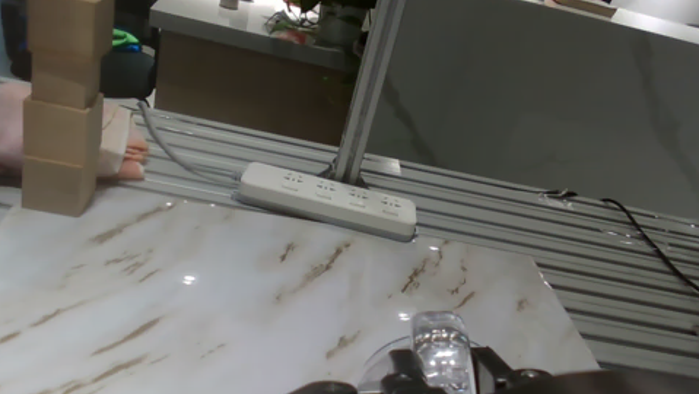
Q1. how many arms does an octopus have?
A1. eight

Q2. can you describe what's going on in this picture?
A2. a gripper is holding something clear and shiny over a white marble-look surface. there's a stack of wooden blocks on the left with a hand by it, and a power strip sits at the back near a metal post. behind that are grey slats and a big dark panel.

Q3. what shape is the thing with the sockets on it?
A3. it's a long, narrow bar with rounded corners.

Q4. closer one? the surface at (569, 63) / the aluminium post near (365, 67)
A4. aluminium post near (365, 67)

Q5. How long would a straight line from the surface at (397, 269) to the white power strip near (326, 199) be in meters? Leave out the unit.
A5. 0.13

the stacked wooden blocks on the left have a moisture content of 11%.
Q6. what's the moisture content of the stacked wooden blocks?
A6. 11%

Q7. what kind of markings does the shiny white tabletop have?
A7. it has brown, marble-like streaks running diagonally across it.

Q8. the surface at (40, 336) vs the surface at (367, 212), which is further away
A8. surface at (367, 212)

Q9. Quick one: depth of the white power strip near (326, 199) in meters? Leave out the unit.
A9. 0.81

